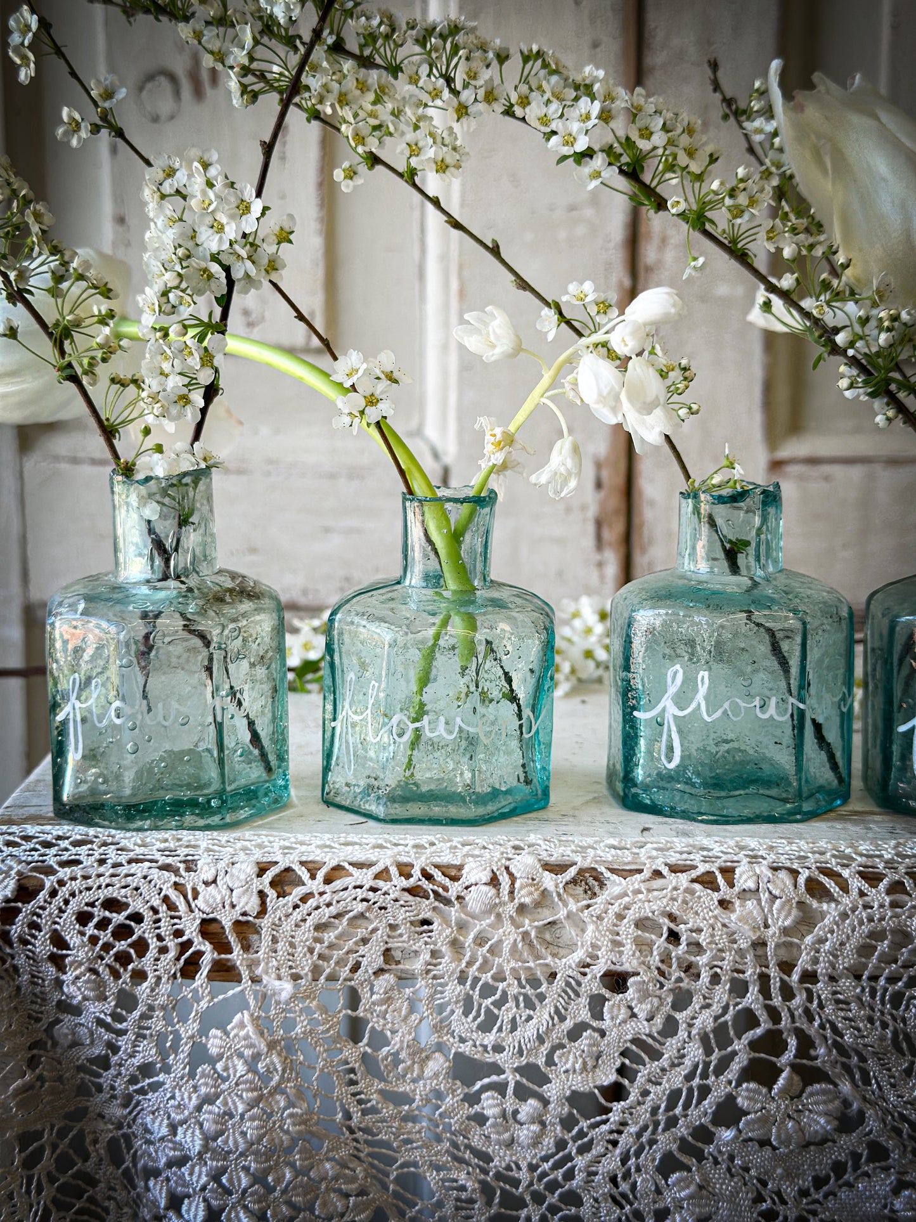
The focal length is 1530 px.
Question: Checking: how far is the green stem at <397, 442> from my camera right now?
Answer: Roughly 0.288 m

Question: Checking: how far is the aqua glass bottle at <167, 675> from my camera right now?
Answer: Roughly 0.279 m

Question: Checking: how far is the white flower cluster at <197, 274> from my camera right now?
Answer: Roughly 0.265 m

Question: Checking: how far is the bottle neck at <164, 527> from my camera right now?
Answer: Roughly 0.283 m

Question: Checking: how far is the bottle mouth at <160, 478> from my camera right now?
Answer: Roughly 0.278 m

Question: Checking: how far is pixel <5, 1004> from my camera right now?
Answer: Roughly 0.258 m

